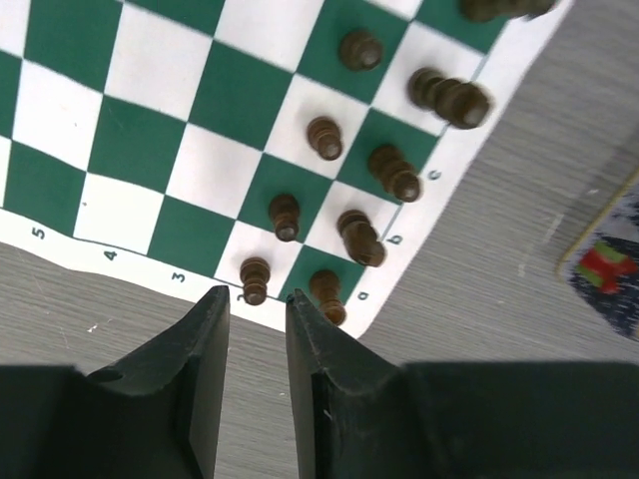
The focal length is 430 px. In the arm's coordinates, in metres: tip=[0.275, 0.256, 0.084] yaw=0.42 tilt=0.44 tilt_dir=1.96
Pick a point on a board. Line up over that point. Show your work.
Board: pixel (96, 142)
Spot straight below the gripper: (254, 218)
Error right in the image: about -0.071 m
Error up in the image: about 0.039 m
Image right, in the arm's axes = (cos(yaw), sin(yaw)) = (cos(0.42), sin(0.42)) = (0.913, 0.408)
Image up, in the arm's axes = (-sin(yaw), cos(yaw)) = (-0.408, 0.913)
Move = error right * image right + error up * image up = -0.071 * (0.913, 0.408) + 0.039 * (-0.408, 0.913) = (-0.081, 0.007) m
Target = tip + move = (0.275, 0.256) + (-0.081, 0.007) = (0.194, 0.263) m
Length of the move = sqrt((-0.081)^2 + 0.007^2) = 0.081 m
Already lined up (within 0.02 m)? 0.081 >= 0.02, so no
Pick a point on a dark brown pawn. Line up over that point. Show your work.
Dark brown pawn: pixel (390, 169)
Spot straight below the gripper: (254, 218)
Error right in the image: about 0.058 m
Error up in the image: about 0.032 m
Image right, in the arm's axes = (cos(yaw), sin(yaw)) = (cos(0.42), sin(0.42)) = (0.913, 0.408)
Image up, in the arm's axes = (-sin(yaw), cos(yaw)) = (-0.408, 0.913)
Move = error right * image right + error up * image up = 0.058 * (0.913, 0.408) + 0.032 * (-0.408, 0.913) = (0.040, 0.053) m
Target = tip + move = (0.275, 0.256) + (0.040, 0.053) = (0.315, 0.309) m
Length of the move = sqrt(0.040^2 + 0.053^2) = 0.066 m
Already lined up (within 0.02 m)? 0.066 >= 0.02, so no
